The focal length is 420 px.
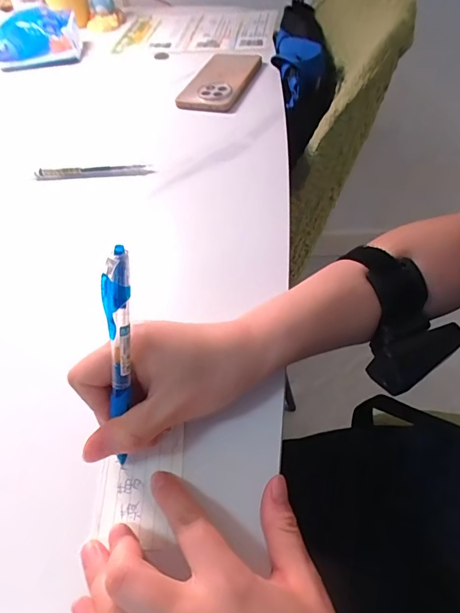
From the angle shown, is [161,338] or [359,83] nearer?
[161,338]

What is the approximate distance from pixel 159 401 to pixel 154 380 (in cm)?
1.2

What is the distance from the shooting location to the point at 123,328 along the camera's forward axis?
0.218 metres

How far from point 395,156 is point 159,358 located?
3.584ft

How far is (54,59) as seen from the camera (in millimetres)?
656

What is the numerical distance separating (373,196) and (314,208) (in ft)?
2.439

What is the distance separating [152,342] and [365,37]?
55.6cm

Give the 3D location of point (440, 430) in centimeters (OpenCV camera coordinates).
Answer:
(24.9, 14.7, 49.6)

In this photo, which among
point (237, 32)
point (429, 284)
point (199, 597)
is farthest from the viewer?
point (237, 32)

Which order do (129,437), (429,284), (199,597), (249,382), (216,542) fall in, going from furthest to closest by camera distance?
(429,284)
(249,382)
(129,437)
(216,542)
(199,597)

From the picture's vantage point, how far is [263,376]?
0.857 ft

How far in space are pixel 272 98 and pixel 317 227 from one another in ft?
0.699

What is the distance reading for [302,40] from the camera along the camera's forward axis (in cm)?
58.2

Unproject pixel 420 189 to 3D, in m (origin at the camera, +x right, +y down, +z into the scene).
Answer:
(0.562, -0.347, 1.236)

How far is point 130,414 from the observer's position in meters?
0.236

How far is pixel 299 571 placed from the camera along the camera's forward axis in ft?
0.686

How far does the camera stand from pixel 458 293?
31.4 centimetres

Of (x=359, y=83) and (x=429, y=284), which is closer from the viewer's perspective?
(x=429, y=284)

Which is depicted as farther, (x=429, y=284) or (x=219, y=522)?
(x=429, y=284)

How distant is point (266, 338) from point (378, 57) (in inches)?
14.05

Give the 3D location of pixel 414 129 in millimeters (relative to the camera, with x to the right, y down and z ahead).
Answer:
(451, -434, 1023)

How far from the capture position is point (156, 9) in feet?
2.602

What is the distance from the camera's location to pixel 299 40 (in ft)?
1.926
